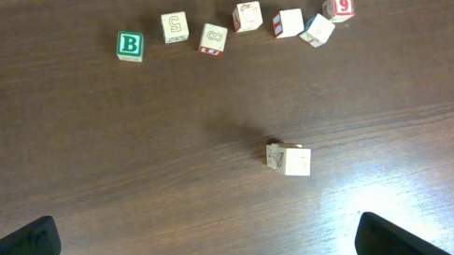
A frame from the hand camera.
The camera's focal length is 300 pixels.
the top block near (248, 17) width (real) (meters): 0.04
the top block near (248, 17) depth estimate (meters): 0.40
